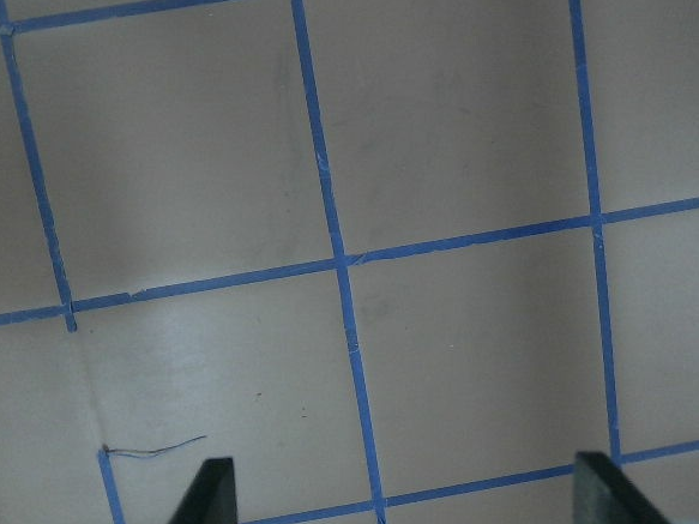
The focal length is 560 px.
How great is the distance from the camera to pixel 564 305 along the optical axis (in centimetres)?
52.1

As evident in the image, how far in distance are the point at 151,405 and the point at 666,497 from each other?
0.515 meters

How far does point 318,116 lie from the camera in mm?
487

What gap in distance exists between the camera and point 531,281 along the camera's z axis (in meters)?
0.516

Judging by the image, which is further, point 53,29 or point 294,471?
point 294,471

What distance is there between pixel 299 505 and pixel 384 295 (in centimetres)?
22.1

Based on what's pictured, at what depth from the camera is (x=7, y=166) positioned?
482 mm

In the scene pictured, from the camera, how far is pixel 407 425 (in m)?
0.531

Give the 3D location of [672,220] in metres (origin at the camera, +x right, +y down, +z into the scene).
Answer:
(0.301, -0.039, 0.514)

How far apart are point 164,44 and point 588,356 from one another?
47.4cm

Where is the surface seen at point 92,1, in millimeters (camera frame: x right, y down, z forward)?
(-213, -216, 466)

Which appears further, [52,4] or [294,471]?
[294,471]

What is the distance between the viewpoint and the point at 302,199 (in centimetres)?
49.7

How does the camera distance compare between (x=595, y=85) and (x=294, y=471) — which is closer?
(x=595, y=85)

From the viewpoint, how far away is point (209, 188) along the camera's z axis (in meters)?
0.492

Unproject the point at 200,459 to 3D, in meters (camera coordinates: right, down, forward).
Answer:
(-0.140, 0.187, 0.527)

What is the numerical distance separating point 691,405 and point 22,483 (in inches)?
25.47

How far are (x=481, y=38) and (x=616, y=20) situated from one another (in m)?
0.122

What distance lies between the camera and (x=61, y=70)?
18.60 inches

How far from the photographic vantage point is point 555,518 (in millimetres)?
552

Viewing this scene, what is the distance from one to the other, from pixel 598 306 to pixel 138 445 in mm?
451
